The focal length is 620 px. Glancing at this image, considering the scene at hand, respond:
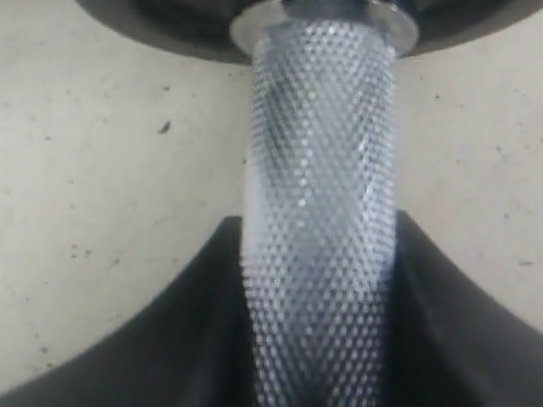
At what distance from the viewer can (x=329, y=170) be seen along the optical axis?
9.6cm

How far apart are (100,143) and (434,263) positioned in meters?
0.100

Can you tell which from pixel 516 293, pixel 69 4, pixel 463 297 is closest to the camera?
pixel 463 297

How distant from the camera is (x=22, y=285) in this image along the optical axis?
160 millimetres

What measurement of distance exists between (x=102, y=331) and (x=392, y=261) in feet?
0.272

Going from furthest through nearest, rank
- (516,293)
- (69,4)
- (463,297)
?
(69,4) > (516,293) > (463,297)

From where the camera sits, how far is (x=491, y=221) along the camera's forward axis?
15.8 cm

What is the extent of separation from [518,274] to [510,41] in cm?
6.4

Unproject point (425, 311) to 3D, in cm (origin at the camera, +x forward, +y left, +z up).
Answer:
(8.8, -2.1, -1.5)

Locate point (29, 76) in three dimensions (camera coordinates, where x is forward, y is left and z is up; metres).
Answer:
(0.173, 0.066, 0.035)

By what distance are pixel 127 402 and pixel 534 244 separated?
120 mm

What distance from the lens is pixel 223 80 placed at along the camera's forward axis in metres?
0.169

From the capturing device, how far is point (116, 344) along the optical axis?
0.082 meters

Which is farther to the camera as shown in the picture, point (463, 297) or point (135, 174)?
point (135, 174)

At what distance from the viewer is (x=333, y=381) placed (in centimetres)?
9.4

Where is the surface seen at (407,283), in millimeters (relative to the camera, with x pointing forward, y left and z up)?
(97, -21, -12)

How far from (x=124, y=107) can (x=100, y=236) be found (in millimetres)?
35

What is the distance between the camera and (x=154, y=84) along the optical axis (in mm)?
170

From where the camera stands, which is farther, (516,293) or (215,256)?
(516,293)

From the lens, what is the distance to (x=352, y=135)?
98 mm

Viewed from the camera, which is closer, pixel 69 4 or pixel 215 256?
pixel 215 256

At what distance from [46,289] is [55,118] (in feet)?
0.146

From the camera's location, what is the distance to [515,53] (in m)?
0.167
